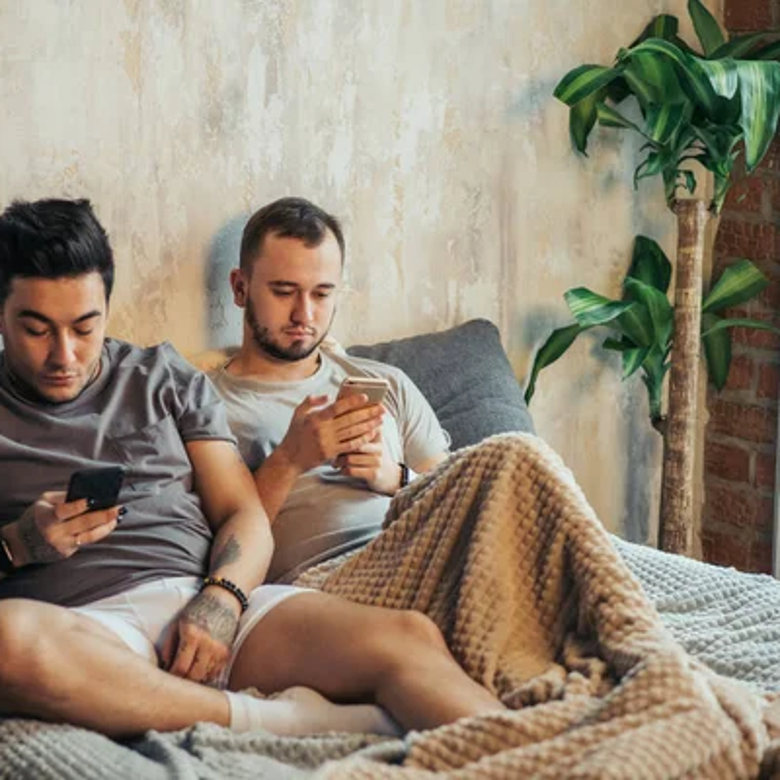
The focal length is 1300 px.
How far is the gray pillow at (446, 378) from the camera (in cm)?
263.5
